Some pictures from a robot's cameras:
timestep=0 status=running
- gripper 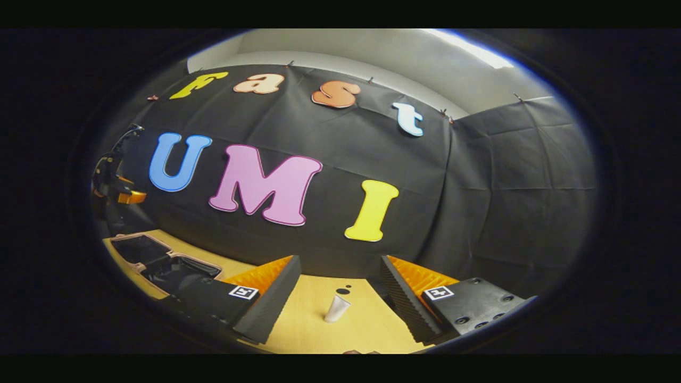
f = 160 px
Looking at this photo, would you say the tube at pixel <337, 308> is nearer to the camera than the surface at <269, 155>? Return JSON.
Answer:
{"result": true}
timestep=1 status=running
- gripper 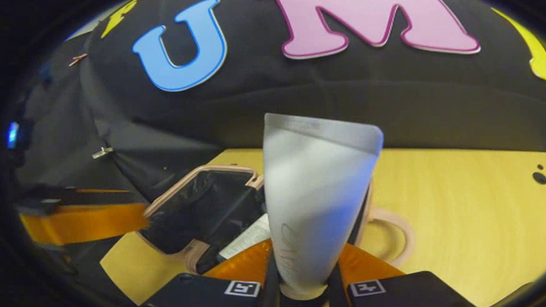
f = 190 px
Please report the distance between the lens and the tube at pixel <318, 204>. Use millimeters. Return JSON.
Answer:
{"result_mm": 59}
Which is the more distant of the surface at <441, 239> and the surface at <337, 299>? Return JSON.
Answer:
{"result": "surface at <441, 239>"}
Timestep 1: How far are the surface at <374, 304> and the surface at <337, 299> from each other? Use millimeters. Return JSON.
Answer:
{"result_mm": 21}
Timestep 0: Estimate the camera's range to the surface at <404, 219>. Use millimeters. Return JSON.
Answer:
{"result_mm": 666}
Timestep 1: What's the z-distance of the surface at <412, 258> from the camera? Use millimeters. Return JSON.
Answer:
{"result_mm": 188}
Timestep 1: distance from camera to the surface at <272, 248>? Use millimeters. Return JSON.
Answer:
{"result_mm": 117}
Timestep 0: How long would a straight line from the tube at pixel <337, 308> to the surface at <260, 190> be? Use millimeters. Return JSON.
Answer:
{"result_mm": 481}
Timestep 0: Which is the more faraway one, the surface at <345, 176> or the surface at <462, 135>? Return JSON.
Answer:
{"result": "surface at <462, 135>"}
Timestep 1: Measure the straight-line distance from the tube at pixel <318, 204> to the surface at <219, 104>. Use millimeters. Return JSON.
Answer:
{"result_mm": 494}
